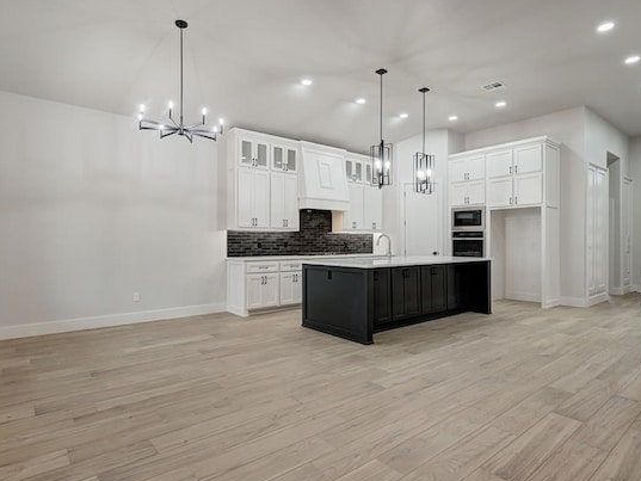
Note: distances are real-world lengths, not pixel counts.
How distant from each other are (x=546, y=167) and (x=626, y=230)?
11.6ft

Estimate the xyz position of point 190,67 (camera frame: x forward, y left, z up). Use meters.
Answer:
(4.92, 1.61, 2.14)

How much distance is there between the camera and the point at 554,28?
424cm

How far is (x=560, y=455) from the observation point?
2.11 metres

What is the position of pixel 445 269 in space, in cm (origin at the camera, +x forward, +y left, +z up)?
(581, -185, -42)

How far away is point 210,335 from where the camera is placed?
4.93m

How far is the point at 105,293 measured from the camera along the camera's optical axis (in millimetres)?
5521

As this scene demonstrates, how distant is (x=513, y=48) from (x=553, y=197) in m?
3.15

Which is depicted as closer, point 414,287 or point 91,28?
point 91,28

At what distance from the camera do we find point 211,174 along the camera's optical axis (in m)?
6.54

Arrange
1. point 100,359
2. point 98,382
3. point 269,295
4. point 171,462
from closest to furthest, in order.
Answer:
1. point 171,462
2. point 98,382
3. point 100,359
4. point 269,295

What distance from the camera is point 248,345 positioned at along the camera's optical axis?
175 inches

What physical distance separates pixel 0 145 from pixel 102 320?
2.49 metres

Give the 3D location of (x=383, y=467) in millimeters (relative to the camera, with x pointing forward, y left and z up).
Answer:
(2026, -326, -1168)

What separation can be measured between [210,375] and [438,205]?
5.89 meters

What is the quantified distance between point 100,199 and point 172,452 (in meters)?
4.35

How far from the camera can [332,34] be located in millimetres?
4310

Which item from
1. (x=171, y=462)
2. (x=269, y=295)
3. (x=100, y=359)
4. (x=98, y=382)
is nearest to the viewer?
(x=171, y=462)

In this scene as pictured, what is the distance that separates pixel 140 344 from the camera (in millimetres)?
4534

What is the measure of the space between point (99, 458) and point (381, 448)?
154 cm

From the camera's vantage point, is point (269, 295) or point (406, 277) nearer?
point (406, 277)

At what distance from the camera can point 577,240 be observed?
6.78 meters

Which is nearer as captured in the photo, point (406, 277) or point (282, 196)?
point (406, 277)
